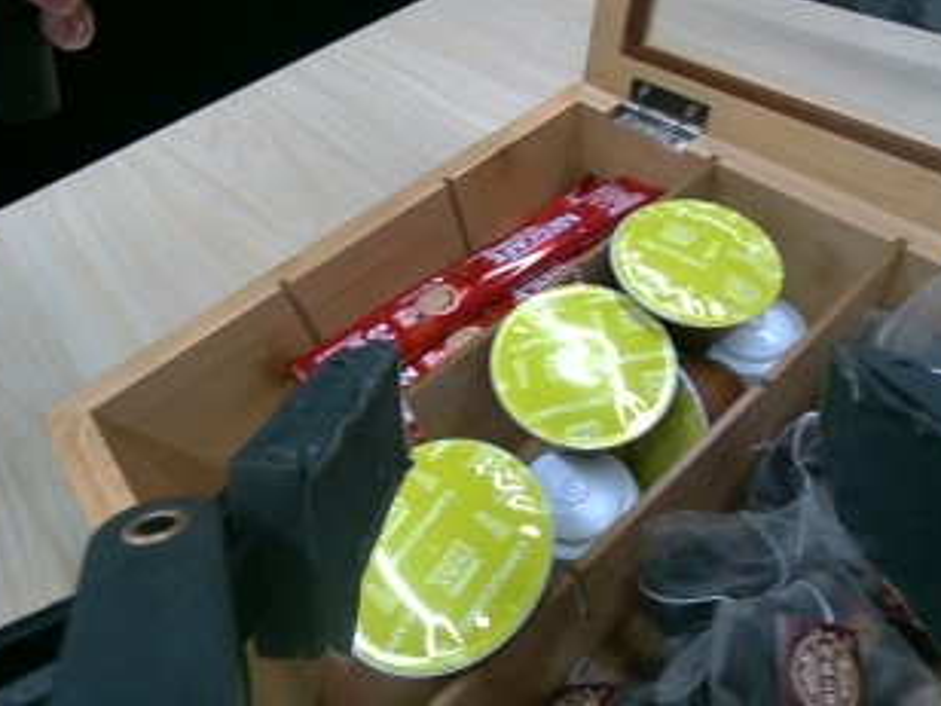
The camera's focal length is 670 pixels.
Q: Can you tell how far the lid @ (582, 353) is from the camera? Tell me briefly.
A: From the lens, the lid @ (582, 353) is about 19.0 cm away.
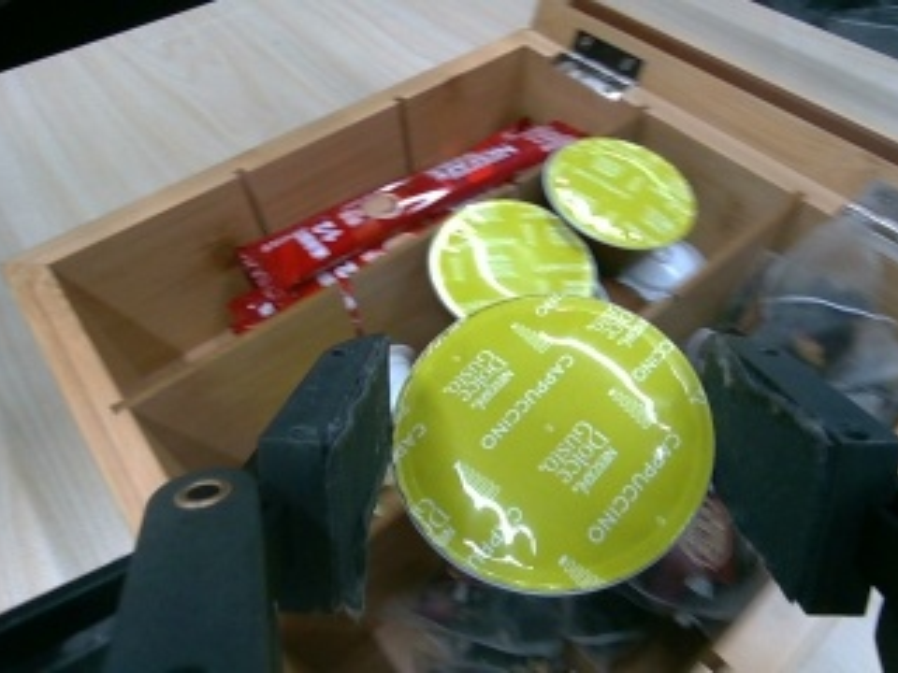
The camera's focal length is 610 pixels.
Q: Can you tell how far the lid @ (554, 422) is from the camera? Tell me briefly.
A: From the lens, the lid @ (554, 422) is about 8.8 cm away.
